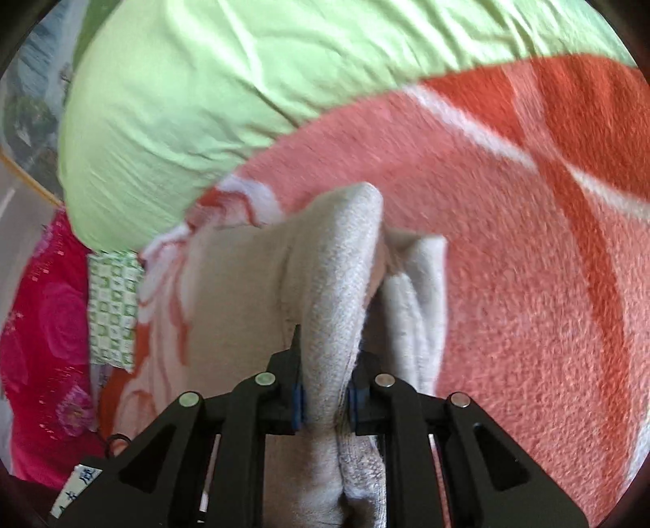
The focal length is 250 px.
The real-world distance between point (413, 410) and point (502, 421) is approximately 82 mm.
The distance between the camera and point (512, 232) comes out to 116 mm.
From the viewpoint of this photo, point (310, 111) is 195 mm away.
As far as I can tell, point (499, 213) is 126 mm from the camera.
From point (310, 111) to point (499, 213) it is 176 mm.
As far as I can tell, point (413, 410) is 64 mm from the camera.
Point (502, 421) is at a depth of 88 mm.
